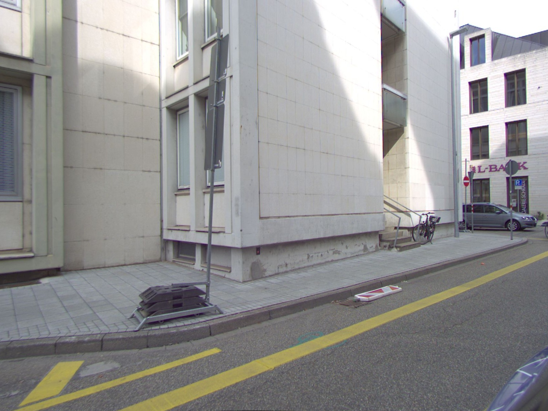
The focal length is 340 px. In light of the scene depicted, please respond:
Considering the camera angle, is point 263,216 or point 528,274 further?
point 528,274

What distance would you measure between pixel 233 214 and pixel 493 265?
6.84m

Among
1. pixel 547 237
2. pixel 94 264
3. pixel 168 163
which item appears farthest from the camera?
pixel 547 237

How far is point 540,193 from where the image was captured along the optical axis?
25.6m

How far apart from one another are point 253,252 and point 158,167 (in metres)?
3.61

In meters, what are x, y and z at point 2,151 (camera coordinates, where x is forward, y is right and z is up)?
(6.66, -5.57, 1.06)

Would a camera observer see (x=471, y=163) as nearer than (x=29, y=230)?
No

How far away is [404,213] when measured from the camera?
12.4 meters

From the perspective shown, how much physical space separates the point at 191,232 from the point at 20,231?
3.38m

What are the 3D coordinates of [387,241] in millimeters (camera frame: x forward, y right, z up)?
(10928, 3571, -1079)

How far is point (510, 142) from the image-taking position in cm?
2711

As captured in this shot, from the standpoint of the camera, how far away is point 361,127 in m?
9.75

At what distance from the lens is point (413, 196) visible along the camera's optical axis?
1229 centimetres

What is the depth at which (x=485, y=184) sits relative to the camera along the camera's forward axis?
1231 inches

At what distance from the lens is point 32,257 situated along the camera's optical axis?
6.35 meters

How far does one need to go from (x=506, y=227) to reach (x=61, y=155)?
77.5 feet

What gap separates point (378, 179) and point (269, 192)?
4727 mm

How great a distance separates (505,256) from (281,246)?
714cm

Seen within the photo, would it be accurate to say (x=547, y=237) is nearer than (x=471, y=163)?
Yes

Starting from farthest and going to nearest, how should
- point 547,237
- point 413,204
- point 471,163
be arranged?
point 471,163
point 547,237
point 413,204

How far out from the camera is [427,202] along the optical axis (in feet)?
43.2

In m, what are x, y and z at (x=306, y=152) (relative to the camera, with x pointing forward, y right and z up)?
(7.94, 0.74, 1.19)

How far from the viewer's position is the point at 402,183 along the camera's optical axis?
12.4 meters
